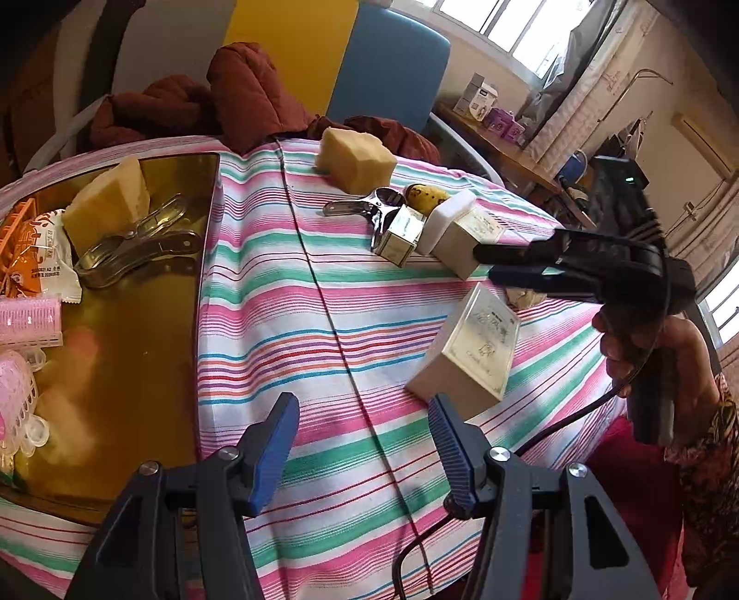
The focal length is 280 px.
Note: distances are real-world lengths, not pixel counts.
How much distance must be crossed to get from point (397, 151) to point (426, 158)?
0.244ft

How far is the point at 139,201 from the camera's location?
17.1cm

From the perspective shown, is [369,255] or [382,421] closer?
[382,421]

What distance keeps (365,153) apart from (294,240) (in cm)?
14.3

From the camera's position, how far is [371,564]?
4.81 inches

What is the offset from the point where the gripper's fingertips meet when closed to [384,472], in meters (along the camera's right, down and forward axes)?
(0.013, 0.057, 0.026)

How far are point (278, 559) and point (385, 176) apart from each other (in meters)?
0.378

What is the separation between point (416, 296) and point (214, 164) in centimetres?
22.1

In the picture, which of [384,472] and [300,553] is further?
[384,472]

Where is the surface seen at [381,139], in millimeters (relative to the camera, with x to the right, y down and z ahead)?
(33, -335, 442)

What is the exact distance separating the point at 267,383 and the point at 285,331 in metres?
0.037

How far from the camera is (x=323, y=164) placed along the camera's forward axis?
1.036 ft

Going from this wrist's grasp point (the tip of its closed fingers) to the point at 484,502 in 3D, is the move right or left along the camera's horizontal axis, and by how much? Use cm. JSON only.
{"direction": "right", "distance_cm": 3.4}

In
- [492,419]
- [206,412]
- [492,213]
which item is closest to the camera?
[206,412]

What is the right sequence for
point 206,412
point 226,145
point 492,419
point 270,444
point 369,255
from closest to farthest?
point 270,444
point 206,412
point 492,419
point 369,255
point 226,145

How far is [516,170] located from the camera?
85.1cm

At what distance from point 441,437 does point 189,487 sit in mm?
88

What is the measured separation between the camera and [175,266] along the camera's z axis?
0.607 ft

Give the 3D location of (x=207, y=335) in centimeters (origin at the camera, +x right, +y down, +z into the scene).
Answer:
(-10.3, 0.8, 16.8)

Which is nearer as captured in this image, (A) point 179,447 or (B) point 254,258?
(A) point 179,447

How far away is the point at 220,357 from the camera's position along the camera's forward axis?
16.7 centimetres

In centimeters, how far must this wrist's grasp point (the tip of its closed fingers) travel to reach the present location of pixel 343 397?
4.8

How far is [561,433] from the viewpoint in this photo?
0.755ft

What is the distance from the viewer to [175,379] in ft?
0.495

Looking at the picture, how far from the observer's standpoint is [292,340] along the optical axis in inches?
7.11

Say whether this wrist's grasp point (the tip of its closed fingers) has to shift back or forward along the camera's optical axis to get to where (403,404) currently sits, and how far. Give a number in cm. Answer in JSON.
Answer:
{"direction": "forward", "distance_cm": 5.8}

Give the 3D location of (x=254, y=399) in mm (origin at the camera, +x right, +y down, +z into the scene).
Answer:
(-67, 47, 161)
